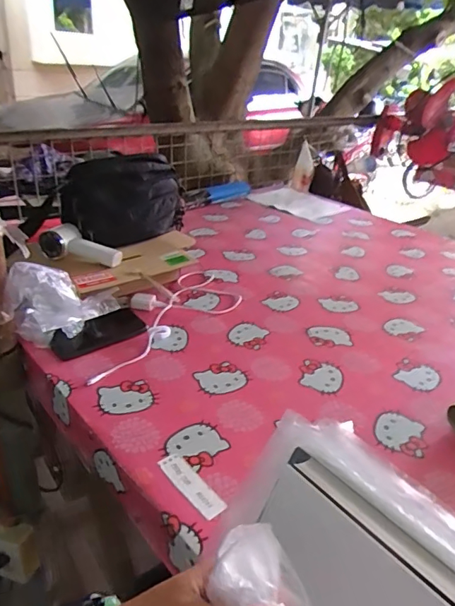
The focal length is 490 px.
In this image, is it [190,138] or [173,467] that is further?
[190,138]

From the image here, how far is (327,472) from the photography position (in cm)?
41.3

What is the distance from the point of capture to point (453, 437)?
0.684 metres

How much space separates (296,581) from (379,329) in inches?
29.53

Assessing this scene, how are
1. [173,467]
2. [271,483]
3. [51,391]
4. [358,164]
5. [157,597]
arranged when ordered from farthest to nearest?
[358,164]
[51,391]
[173,467]
[271,483]
[157,597]

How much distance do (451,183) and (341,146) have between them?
60.7cm

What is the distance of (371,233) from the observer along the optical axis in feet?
4.852

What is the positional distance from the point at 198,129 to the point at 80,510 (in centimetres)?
118.8

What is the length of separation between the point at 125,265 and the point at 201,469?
482 millimetres

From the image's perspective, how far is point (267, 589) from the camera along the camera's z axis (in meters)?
0.266

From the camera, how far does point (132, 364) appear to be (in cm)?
79.7

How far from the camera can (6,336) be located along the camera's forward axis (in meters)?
0.797

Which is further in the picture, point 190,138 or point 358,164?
point 358,164

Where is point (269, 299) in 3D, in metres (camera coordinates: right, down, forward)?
(0.089, -0.007, 1.026)

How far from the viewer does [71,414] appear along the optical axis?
71.3cm

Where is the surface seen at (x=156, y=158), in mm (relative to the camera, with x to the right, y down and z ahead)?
(-155, -316, 1061)

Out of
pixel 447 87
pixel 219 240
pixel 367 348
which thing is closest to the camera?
pixel 367 348

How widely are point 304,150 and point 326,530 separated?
1681 millimetres

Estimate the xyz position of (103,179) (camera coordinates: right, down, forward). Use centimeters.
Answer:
(-24.7, -24.6, 96.7)

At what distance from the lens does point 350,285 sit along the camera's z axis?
1.123m

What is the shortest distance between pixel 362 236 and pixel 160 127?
2.354 feet

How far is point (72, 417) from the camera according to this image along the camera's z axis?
2.341ft

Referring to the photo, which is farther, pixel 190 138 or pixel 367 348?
pixel 190 138
